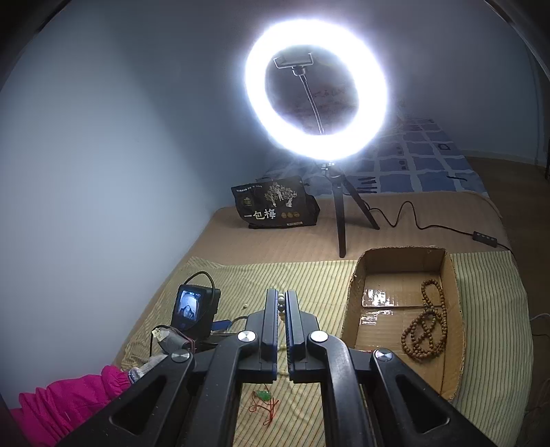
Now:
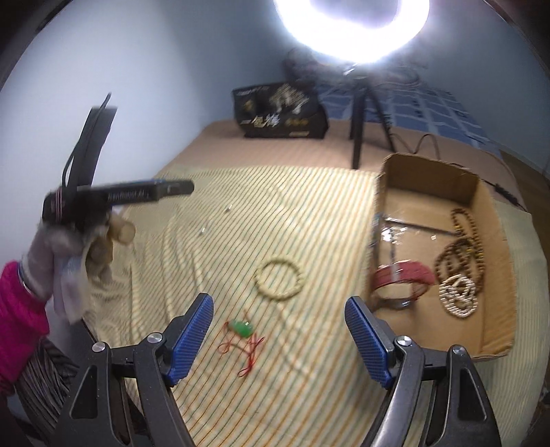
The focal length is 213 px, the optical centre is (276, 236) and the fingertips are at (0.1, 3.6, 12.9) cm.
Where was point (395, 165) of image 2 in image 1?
[370, 258]
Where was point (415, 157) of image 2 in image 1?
[385, 249]
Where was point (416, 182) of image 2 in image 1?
[389, 265]
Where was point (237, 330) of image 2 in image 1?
[260, 396]
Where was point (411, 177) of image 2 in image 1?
[384, 263]
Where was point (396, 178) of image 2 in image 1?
[372, 266]
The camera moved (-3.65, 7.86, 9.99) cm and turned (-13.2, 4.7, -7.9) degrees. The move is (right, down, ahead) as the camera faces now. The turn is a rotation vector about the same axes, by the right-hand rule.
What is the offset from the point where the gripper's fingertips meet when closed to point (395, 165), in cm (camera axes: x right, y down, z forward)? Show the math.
In image 1: (370, 258)
Lens distortion: too large to triangulate
Depth ≈ 25.6 cm
Right of the camera ≈ 17.0 cm
Down from the camera ≈ -10.0 cm
Offset = (right, down, depth) − fingertips = (17.0, -10.0, 25.6) − (0.1, 3.6, 12.9) = (16.9, -13.6, 12.7) cm
Between the fingers? no
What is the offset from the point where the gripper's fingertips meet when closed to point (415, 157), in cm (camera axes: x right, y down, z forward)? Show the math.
In image 1: (385, 249)
Lens distortion: too large to triangulate
Depth ≈ 23.5 cm
Right of the camera ≈ 19.4 cm
Down from the camera ≈ -10.9 cm
Offset = (right, down, depth) − fingertips = (19.4, -10.9, 23.5) − (0.1, 3.6, 12.9) = (19.3, -14.5, 10.6) cm
Between the fingers? no
